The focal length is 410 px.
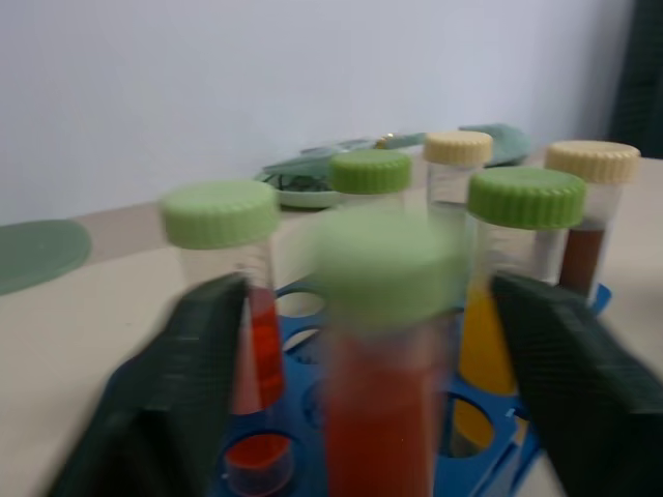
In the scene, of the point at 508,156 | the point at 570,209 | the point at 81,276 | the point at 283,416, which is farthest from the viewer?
the point at 508,156

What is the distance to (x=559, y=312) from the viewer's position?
7.4 cm

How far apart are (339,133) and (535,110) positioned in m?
0.557

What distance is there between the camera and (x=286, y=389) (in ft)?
0.494

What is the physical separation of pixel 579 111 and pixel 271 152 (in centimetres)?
89.3

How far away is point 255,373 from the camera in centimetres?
14.0

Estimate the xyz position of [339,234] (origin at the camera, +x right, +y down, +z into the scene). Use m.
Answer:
(0.002, -0.004, 0.088)

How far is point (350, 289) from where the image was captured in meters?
0.083

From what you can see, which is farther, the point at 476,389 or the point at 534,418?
the point at 476,389

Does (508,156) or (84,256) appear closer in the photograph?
(84,256)

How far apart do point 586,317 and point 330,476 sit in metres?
0.076

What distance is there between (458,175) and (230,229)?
0.459 feet

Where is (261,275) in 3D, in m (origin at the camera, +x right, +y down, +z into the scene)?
(-0.022, 0.007, 0.130)

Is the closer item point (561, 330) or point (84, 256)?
point (561, 330)

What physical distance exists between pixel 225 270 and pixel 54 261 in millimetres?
358

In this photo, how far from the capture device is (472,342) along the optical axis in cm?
14.4

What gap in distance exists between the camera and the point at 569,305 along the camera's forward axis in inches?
3.00

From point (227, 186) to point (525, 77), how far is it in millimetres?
992

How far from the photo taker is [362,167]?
16.3 cm

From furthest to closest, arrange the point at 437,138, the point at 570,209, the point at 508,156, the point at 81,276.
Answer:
1. the point at 508,156
2. the point at 81,276
3. the point at 437,138
4. the point at 570,209

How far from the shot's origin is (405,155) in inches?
6.82

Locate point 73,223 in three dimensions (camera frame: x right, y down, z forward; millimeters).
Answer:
(-319, -37, 502)

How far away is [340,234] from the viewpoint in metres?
0.088
